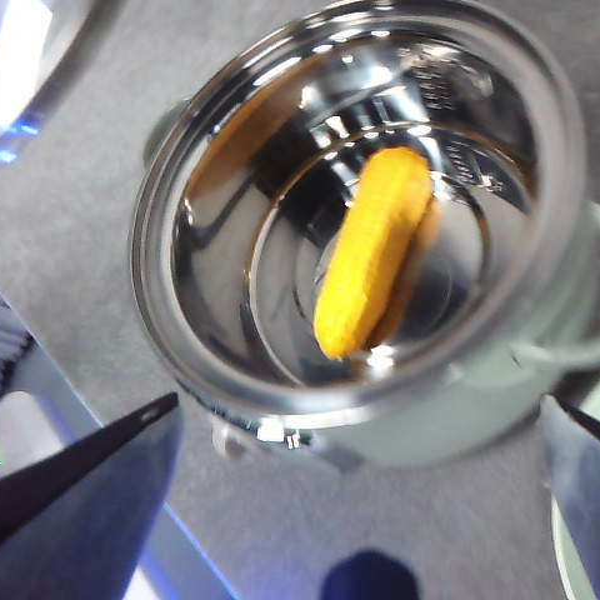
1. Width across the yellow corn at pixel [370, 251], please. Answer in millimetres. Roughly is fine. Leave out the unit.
43
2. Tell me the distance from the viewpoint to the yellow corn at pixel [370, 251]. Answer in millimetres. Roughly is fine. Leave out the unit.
311
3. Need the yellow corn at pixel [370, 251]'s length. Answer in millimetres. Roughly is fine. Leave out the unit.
130
